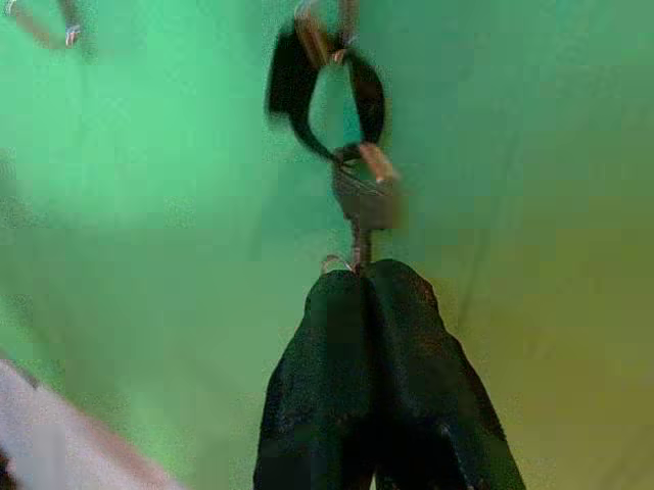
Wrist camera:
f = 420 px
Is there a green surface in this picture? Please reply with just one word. Yes
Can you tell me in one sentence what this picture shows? A blurry close-up shows dark gripper fingers at a small grey metallic-looking object linked to a black loop, against a mostly green surface.
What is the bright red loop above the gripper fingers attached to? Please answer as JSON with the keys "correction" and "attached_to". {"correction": "The loop is black, not bright red.", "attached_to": "a small grey metallic-looking object below it"}
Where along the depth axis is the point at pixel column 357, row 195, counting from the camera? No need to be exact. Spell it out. Ten centimetres.
